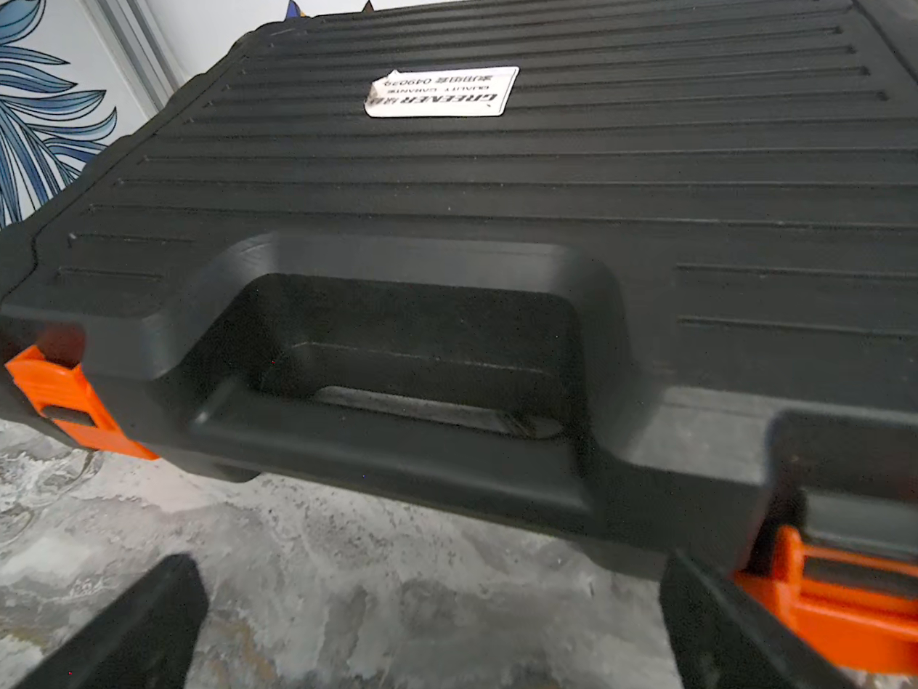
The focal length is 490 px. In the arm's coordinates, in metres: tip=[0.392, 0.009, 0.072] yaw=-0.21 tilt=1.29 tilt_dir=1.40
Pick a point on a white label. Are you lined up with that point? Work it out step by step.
White label: at (440, 91)
Going straight down, the gripper lands at: (465, 667)
Error right in the image ≈ 0.007 m, ignoring height (the point only appears left of the landing spot because of the viewpoint)
Error up in the image ≈ 0.176 m
Image right, in the arm's axes = (cos(yaw), sin(yaw)) = (cos(-0.21), sin(-0.21)) = (0.978, -0.208)
Image up, in the arm's axes = (-sin(yaw), cos(yaw)) = (0.208, 0.978)
Move = error right × image right + error up × image up = 0.007 × (0.978, -0.208) + 0.176 × (0.208, 0.978) = (0.043, 0.171) m
New position = tip + move = (0.392, 0.009) + (0.043, 0.171) = (0.435, 0.180) m
Length of the move = √(0.043² + 0.171²) = 0.176 m
Lined up (within 0.02 m)? 0.176 ≥ 0.02, so no
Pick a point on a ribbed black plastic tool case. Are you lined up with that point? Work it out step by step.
Ribbed black plastic tool case: at (502, 195)
Going straight down, the gripper lands at: (465, 667)
Error right in the image ≈ 0.025 m
Error up in the image ≈ 0.098 m
Image right, in the arm's axes = (cos(yaw), sin(yaw)) = (cos(-0.21), sin(-0.21)) = (0.978, -0.208)
Image up, in the arm's axes = (-sin(yaw), cos(yaw)) = (0.208, 0.978)
Move = error right × image right + error up × image up = 0.025 × (0.978, -0.208) + 0.098 × (0.208, 0.978) = (0.045, 0.091) m
New position = tip + move = (0.392, 0.009) + (0.045, 0.091) = (0.437, 0.100) m
Length of the move = √(0.045² + 0.091²) = 0.102 m
Lined up (within 0.02 m)? 0.102 ≥ 0.02, so no
